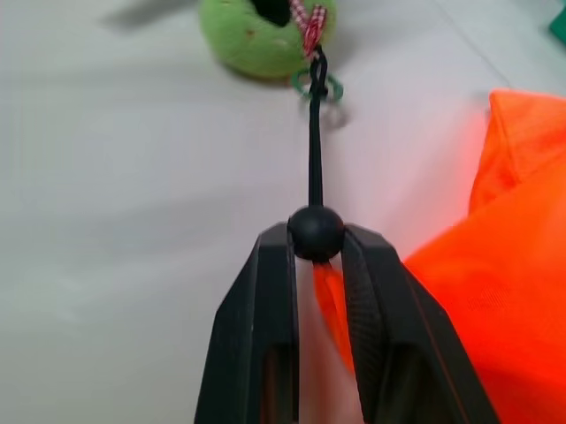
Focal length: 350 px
Of the spot at (x=293, y=49) and the spot at (x=486, y=87), the camera is closer to the spot at (x=293, y=49).
Comparing how far the spot at (x=172, y=235) and the spot at (x=482, y=56) are from the camera, the farther is the spot at (x=482, y=56).
Relative to the camera, the spot at (x=248, y=60) sits at a depth of 147 millimeters.
The spot at (x=348, y=107) sits deeper in the scene than the spot at (x=313, y=171), by 46 millimeters.
